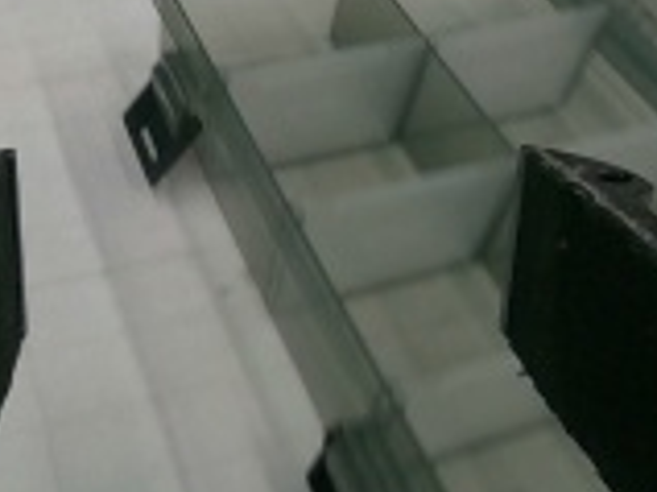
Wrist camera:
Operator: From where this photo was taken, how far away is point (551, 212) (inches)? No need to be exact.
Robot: Around 4 inches
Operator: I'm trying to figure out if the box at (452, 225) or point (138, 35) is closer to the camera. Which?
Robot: The box at (452, 225)
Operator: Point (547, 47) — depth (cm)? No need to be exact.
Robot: Around 28 centimeters
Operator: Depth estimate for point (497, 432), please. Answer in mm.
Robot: Around 222 millimeters
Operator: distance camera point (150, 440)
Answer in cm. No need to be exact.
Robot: Around 21 centimeters
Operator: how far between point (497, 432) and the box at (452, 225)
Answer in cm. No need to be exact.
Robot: Around 5 centimeters
